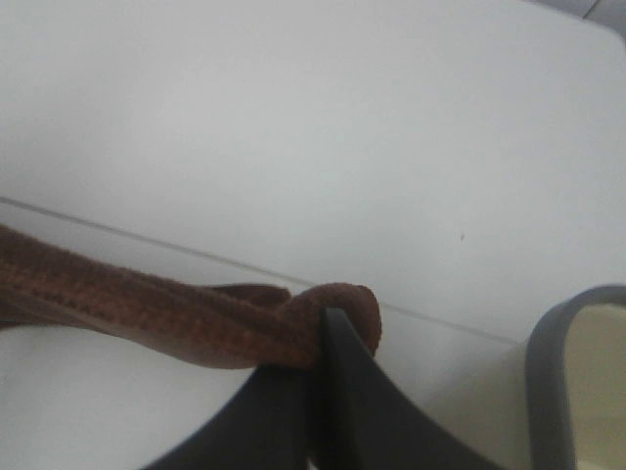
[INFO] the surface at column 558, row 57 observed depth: 0.58 m
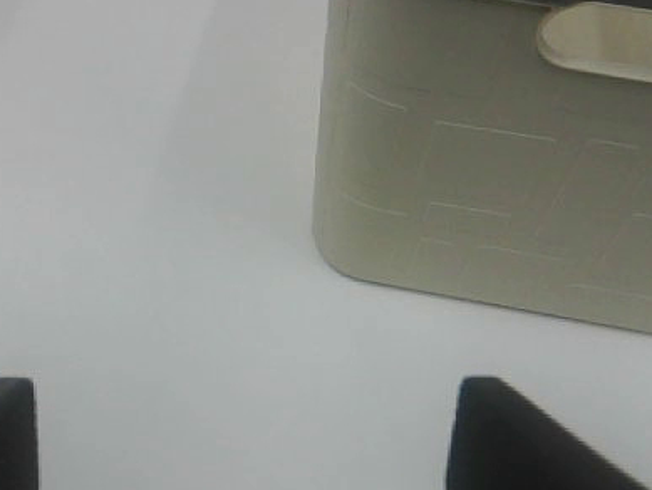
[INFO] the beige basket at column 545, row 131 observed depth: 0.31 m
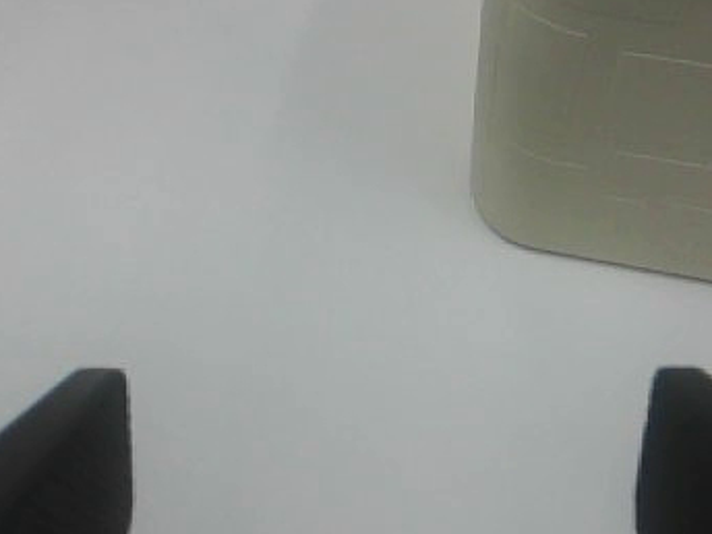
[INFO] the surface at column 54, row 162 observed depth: 0.43 m
